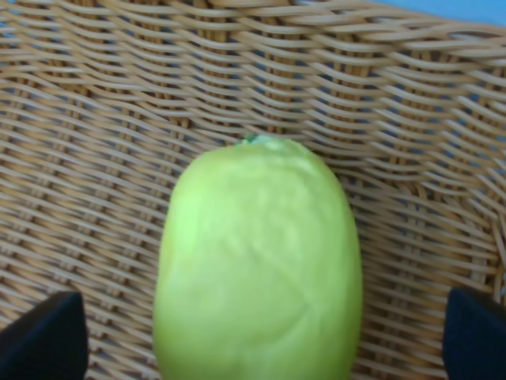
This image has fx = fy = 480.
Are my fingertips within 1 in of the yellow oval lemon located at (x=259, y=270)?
Yes.

